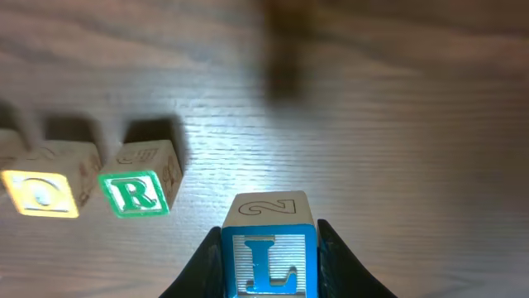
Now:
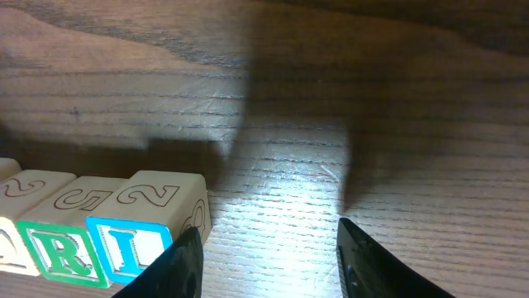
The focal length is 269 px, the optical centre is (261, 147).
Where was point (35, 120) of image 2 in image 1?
[74, 101]
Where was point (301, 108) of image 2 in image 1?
[271, 90]
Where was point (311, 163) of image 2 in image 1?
[277, 124]
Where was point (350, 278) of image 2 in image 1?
on the gripper
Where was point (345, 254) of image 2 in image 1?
on the gripper
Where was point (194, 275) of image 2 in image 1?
on the gripper
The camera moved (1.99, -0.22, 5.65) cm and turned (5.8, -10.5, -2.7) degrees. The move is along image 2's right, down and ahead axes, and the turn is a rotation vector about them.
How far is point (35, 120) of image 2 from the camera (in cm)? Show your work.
In image 1: (74, 101)
Lens distortion: small
Corrected for the turn = (74, 101) rotated by (-5.8, 10.5, 2.7) degrees = (143, 125)
Parallax in x = 143 - 35 = 108 px
Pixels from centre = 143 - 261 = -118 px
Depth = (focal length * move right - pixels from centre * move ahead) / parallax = (269 * 1.99 - (-118) * 5.65) / 108 = (535.31 - (-666.7)) / 108 = 1202.01 / 108 = 11.1 cm
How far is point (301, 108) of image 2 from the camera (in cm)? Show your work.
In image 1: (271, 90)
Lens distortion: small
Corrected for the turn = (271, 90) rotated by (-5.8, 10.5, 2.7) degrees = (323, 119)
Parallax in x = 323 - 301 = 22 px
Pixels from centre = 323 - 261 = 62 px
Depth = (focal length * move right - pixels from centre * move ahead) / parallax = (269 * 1.99 - 62 * 5.65) / 22 = (535.31 - 350.3) / 22 = 185.01 / 22 = 8.4 cm
